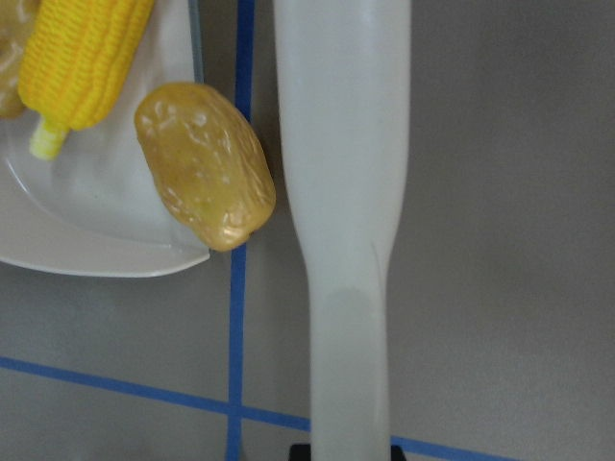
(1) Who's farther from the camera here, point (125, 166) or point (104, 365)?
A: point (104, 365)
B: point (125, 166)
Solution: A
(2) Where along the depth axis is point (49, 353), counting from the camera?
A: 13.3 centimeters
B: 21.2 centimeters
C: 34.0 centimeters
Solution: C
(3) i need the depth for point (272, 25)
A: 17.2 centimeters
B: 24.4 centimeters
Solution: B
(4) Of the two, point (327, 328) and point (113, 180), which is closest to the camera?
A: point (327, 328)
B: point (113, 180)
Solution: A
(5) Tell me the distance from the camera to point (4, 68).
A: 24.4 centimeters
B: 15.8 centimeters
Solution: A
